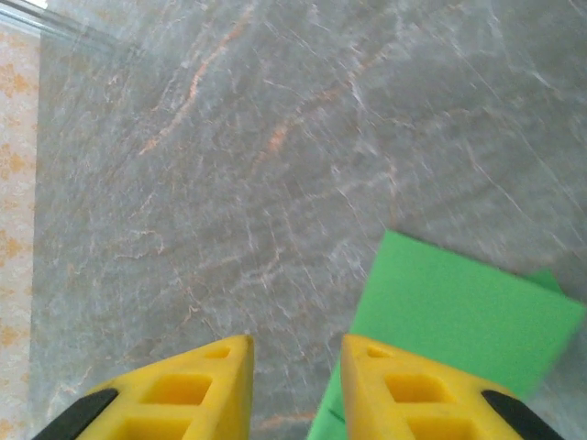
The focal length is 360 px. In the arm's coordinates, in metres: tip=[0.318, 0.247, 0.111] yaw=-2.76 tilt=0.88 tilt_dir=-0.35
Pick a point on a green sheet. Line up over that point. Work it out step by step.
Green sheet: at (435, 302)
Going straight down, the gripper lands at: (432, 308)
Gap right in the picture ~ 0.001 m
Gap up in the picture ~ 0.003 m
Picture right, in the arm's axes = (cos(yaw), sin(yaw)) = (cos(-2.76), sin(-2.76)) = (-0.928, -0.372)
Picture up, in the arm's axes = (-sin(yaw), cos(yaw)) = (0.372, -0.928)
Move = gap right * picture right + gap up * picture up = 0.001 * (-0.928, -0.372) + 0.003 * (0.372, -0.928) = (0.000, -0.003) m
New position = tip + move = (0.318, 0.247) + (0.000, -0.003) = (0.318, 0.244) m
Distance to move = sqrt(0.000**2 + (-0.003)**2) = 0.003 m
Lined up before the move (within 0.02 m)? 0.003 < 0.02, so yes
